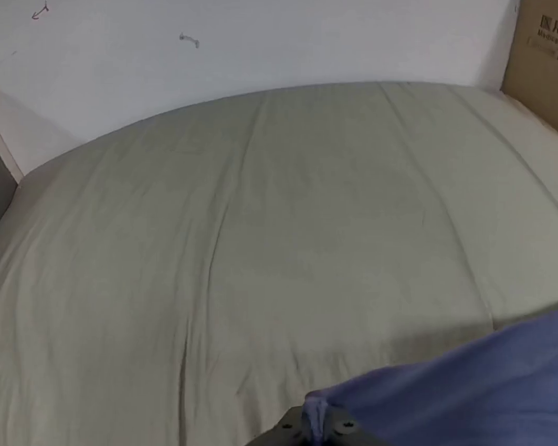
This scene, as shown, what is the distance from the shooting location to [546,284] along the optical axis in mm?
231

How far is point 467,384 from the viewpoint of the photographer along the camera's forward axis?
0.487 feet

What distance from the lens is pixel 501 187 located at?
0.359 meters

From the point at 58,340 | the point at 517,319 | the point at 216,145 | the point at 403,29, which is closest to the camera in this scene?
the point at 517,319

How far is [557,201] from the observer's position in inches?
13.13

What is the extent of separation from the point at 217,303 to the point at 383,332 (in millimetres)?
153

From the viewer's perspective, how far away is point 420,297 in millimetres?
244

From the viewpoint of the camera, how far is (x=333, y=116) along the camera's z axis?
54.9 centimetres

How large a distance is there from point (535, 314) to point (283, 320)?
9.90 inches

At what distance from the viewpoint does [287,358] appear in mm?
220

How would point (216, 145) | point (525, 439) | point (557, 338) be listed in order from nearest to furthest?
point (525, 439) → point (557, 338) → point (216, 145)

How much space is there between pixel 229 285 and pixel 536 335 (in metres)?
0.282

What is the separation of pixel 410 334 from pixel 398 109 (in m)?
0.504

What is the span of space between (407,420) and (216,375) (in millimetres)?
151

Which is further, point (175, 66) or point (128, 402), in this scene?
point (175, 66)

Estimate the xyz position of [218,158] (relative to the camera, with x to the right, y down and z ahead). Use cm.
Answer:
(-9.8, -10.6, 47.3)

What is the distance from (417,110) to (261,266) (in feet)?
1.622

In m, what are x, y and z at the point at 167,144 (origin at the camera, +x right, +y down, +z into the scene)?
(-0.214, -0.157, 0.551)

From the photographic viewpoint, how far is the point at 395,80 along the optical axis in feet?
2.446

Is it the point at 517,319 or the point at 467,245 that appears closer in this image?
the point at 517,319

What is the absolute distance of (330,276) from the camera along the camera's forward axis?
0.275 meters

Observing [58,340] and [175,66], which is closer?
[58,340]

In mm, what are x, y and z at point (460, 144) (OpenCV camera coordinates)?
(308, -154, 455)
